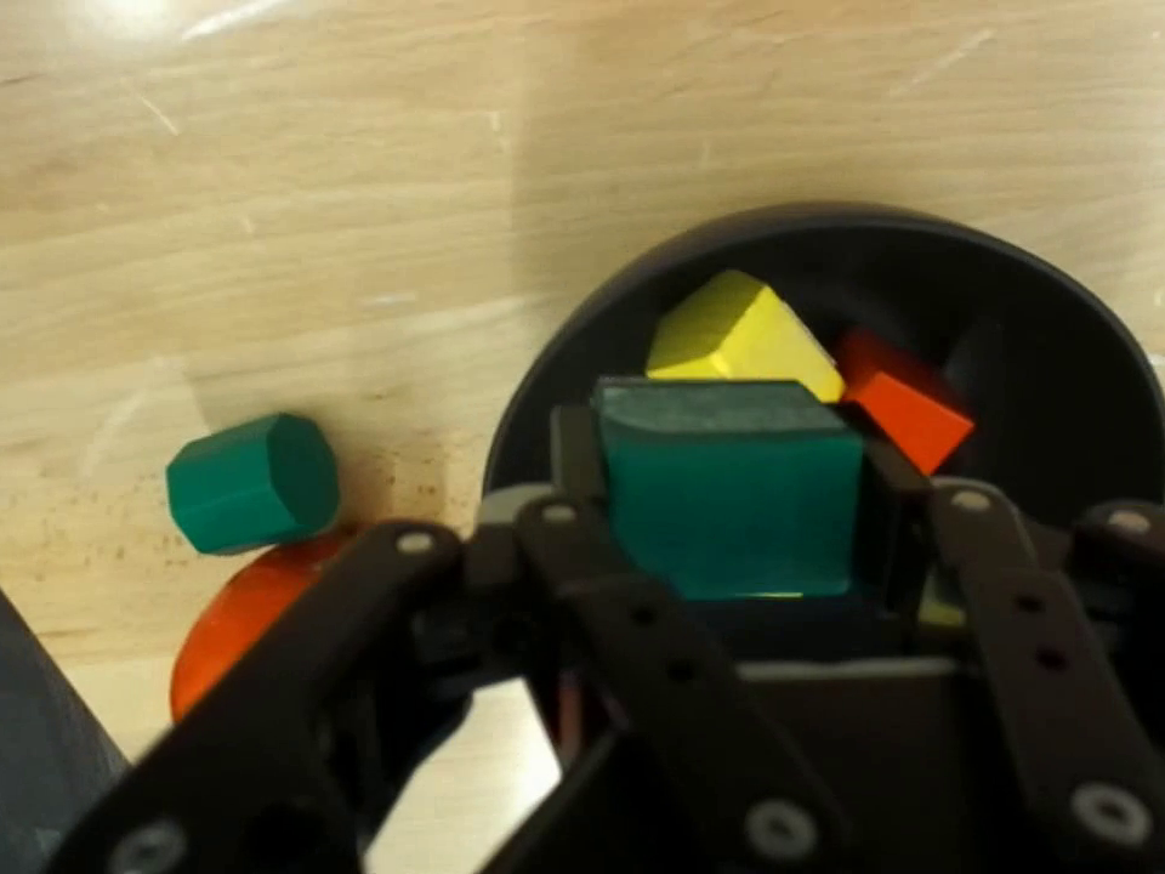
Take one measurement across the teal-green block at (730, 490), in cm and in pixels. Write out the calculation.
Actual span ≈ 4.1 cm
Edges: (608, 488), (862, 493)
Span in the image = √((862 - 608)² + (493 - 488)²) = 254 px
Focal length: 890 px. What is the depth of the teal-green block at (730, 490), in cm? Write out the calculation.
Depth = focal length · actual span / span in the image = 890 · 4.1 / 254 = 14.4 cm
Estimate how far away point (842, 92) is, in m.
0.241
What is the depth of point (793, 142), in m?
0.248
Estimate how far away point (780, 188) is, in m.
0.254
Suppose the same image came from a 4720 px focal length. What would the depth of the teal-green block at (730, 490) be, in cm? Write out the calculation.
Depth = focal length · actual span / span in the image = 4720 · 4.1 / 254 = 76.2 cm
